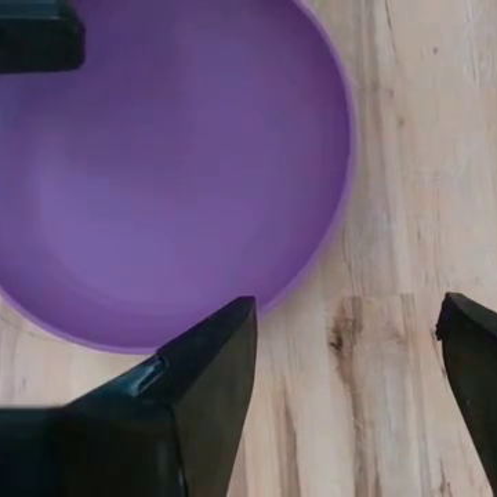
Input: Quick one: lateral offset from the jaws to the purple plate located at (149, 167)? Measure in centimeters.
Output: About 9.2cm to the left, I think.
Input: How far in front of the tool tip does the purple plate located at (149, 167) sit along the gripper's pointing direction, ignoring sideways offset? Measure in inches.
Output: 5.3in in the pointing direction.
